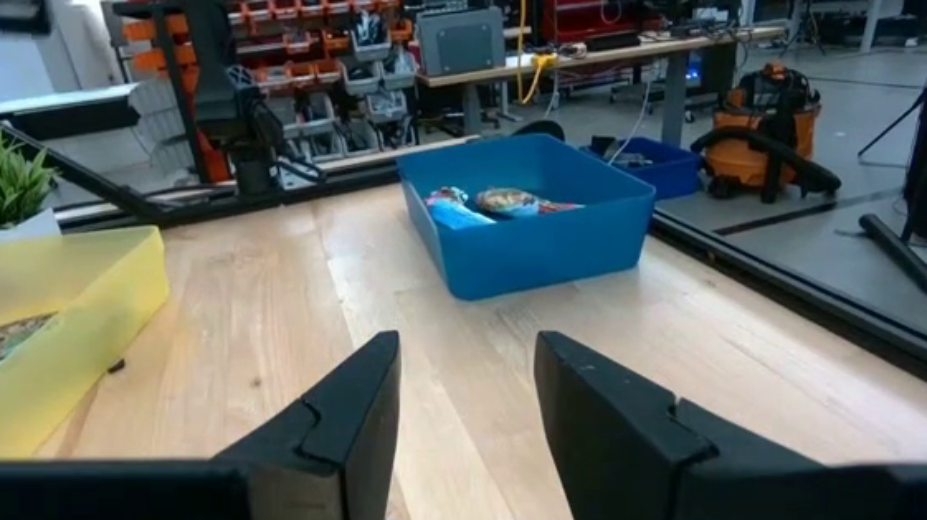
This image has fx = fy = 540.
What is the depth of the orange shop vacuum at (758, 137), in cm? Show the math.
Physical span ≈ 57.3 cm
Edges: (743, 76), (774, 200)
Span in the image = √((774 − 743)² + (200 − 76)²) = 128 px
Depth = focal length × physical span ÷ span in the image = 540 × 57.3 ÷ 128 = 241.7 cm
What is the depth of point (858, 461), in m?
0.264
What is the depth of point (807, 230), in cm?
215.6
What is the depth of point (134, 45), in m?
2.356
